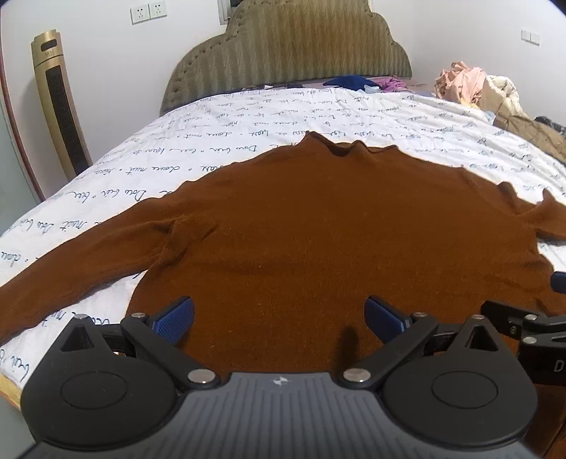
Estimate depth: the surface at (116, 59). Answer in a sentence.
It's about 81.5 cm away.
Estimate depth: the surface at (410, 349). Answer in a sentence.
It's about 6.9 cm away.
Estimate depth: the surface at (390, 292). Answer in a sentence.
It's about 17.0 cm away.
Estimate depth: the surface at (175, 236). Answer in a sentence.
It's about 20.8 cm away.
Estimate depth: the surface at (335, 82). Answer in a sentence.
It's about 116.2 cm away.
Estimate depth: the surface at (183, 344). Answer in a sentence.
It's about 14.8 cm away.
